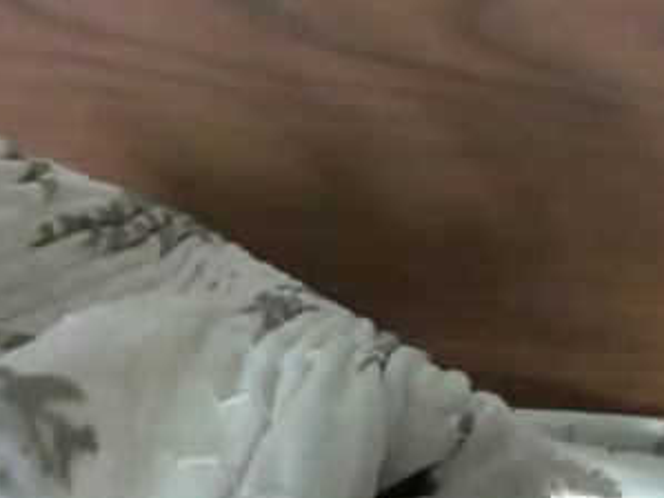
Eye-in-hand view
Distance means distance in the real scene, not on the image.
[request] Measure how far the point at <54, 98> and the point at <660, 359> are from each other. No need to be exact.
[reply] 26 centimeters
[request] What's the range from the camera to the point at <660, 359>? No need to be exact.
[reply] 25 centimeters
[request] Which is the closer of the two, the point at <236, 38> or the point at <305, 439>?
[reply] the point at <305, 439>
